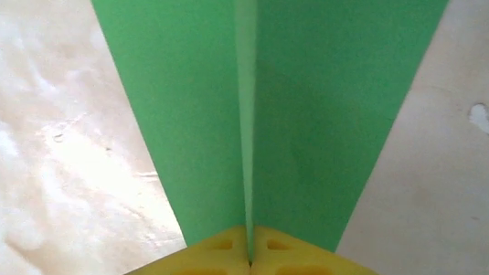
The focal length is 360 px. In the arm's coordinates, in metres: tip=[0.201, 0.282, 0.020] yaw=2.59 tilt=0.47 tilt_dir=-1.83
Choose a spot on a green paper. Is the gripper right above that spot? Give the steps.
Green paper: at (269, 15)
Going straight down, the gripper lands at: (253, 232)
Error right in the image ≈ 0.005 m
Error up in the image ≈ 0.062 m
Image right, in the arm's axes = (cos(yaw), sin(yaw)) = (cos(2.59), sin(2.59)) = (-0.852, 0.524)
Image up, in the arm's axes = (-sin(yaw), cos(yaw)) = (-0.524, -0.852)
Move = error right · image right + error up · image up = 0.005 · (-0.852, 0.524) + 0.062 · (-0.524, -0.852) = (-0.037, -0.050) m
Target = tip + move = (0.201, 0.282) + (-0.037, -0.050) = (0.164, 0.232) m
Distance to move = √((-0.037)² + (-0.050)²) = 0.062 m
Lined up (within 0.02 m)? 0.062 ≥ 0.02, so no
